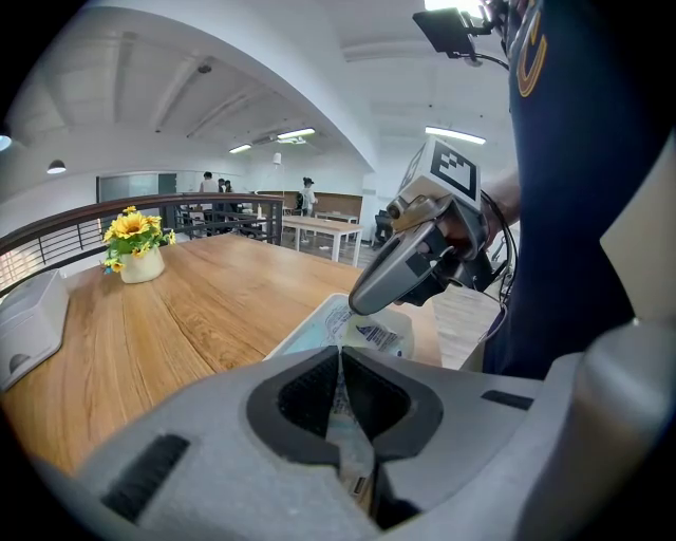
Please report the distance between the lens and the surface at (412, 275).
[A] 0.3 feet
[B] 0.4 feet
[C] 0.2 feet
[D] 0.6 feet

[B]

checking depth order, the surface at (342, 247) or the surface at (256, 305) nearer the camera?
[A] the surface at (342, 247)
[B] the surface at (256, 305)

[B]

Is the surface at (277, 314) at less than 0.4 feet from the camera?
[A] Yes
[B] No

[B]

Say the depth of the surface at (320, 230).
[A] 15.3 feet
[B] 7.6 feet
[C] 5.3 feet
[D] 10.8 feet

[C]

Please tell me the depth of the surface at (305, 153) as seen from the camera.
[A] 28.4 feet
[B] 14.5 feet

[B]

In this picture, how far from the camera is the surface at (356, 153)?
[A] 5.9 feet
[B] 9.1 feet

[B]

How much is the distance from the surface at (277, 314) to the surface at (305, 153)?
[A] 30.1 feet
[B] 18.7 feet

[B]

